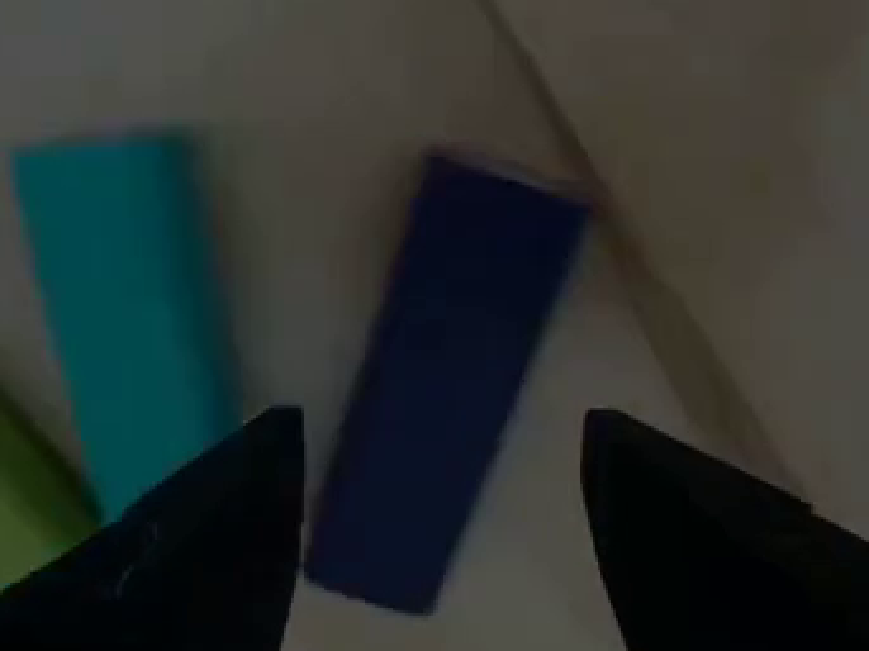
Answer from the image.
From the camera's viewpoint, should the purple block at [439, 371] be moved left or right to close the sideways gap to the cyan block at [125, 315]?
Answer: Left
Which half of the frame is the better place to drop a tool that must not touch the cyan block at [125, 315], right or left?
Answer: Right
